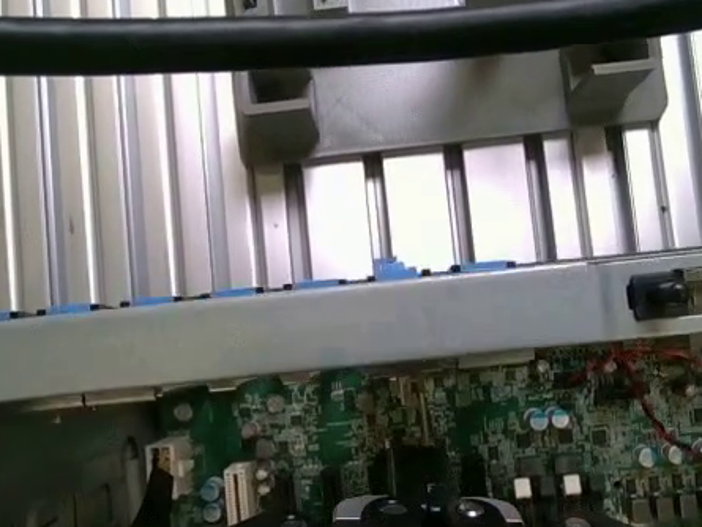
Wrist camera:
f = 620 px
> Estimate depth: the spot at (196, 411). Reply in plain English.
About 10.9 in from the camera.
> Say the depth of the desk at (71, 156). Reply in plain English.
Approximately 12.3 in.
> Is the spot at (677, 62) more than 20 in from where the picture was taken?
nope
> depth from camera for the spot at (130, 174)
Reply in plain English.
12.2 in.
